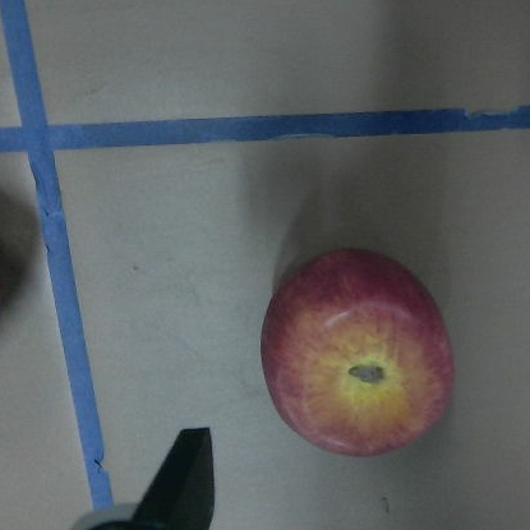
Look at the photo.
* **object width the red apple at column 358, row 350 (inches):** 3
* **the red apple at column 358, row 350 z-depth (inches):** 8
